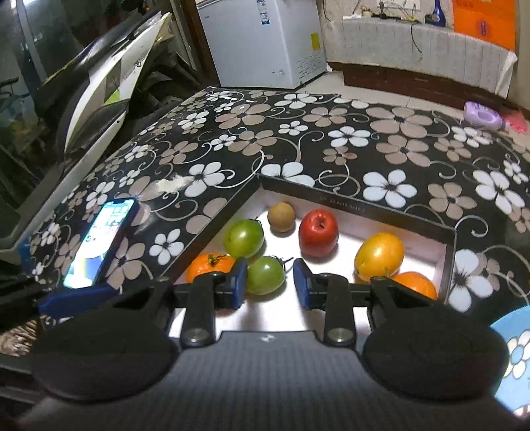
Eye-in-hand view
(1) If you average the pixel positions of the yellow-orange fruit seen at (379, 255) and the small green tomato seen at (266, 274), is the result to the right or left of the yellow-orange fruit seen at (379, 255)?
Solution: left
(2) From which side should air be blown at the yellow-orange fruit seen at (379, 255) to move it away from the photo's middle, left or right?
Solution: left
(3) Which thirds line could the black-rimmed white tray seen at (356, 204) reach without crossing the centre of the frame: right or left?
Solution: right
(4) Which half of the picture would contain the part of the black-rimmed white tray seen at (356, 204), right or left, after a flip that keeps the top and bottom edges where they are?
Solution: left
